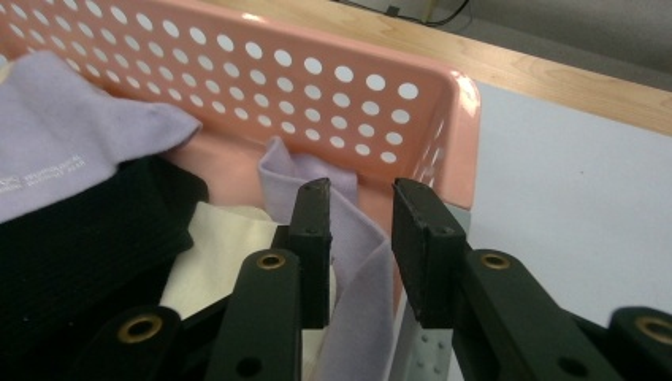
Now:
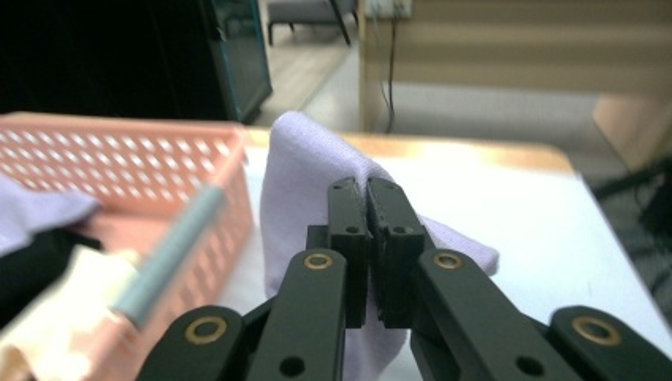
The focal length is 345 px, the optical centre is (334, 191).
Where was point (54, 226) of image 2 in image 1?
[147, 157]
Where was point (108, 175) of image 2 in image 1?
[207, 84]
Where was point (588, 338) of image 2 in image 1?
on the gripper
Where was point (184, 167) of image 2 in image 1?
[330, 99]
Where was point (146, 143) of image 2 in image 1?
[280, 55]
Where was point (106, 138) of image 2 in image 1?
[218, 37]
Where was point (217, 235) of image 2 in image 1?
hidden
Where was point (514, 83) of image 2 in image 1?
out of view
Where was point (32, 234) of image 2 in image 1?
[118, 164]
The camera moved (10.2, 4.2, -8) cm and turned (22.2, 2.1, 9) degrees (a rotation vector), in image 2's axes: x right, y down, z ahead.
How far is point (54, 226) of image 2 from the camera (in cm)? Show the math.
In image 1: (147, 157)
Lens distortion: small
With the camera's turn undone = (147, 157) rotated by (-22.2, -2.1, -9) degrees = (127, 328)
Disparity in y = 328 - 226 = 102 px
Pixels from centre = 328 - 191 = 137 px
Depth = (focal length × move down - pixels from centre × move ahead) / disparity = (345 × 4.2 - 137 × (-8)) / 102 = (1449 - (-1096)) / 102 = 2545 / 102 = 25.0 cm
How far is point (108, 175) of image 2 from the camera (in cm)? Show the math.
In image 1: (207, 84)
Lens distortion: small
With the camera's turn undone = (207, 84) rotated by (-22.2, -2.1, -9) degrees = (192, 242)
Disparity in x = 192 - 108 = 84 px
Pixels from centre = 192 - 334 = -142 px
Depth = (focal length × move right - pixels from centre × move ahead) / disparity = (345 × 10.2 - (-142) × (-8)) / 84 = (3519 - 1136) / 84 = 2383 / 84 = 28.4 cm
